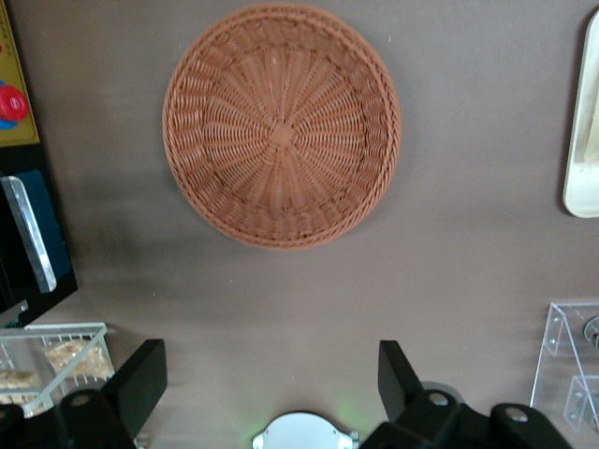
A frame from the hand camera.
Tell me if the spot at pixel [245, 237] is beyond 20 cm from the camera. yep
What distance separates the spot at pixel [245, 237] from the spot at pixel [487, 254], in cm? Leave out the unit. 35.4
which one is more distant the spot at pixel [534, 371] or the spot at pixel [508, 205] spot at pixel [534, 371]
Out of the spot at pixel [132, 273] and the spot at pixel [423, 98], which is closer in? spot at pixel [423, 98]
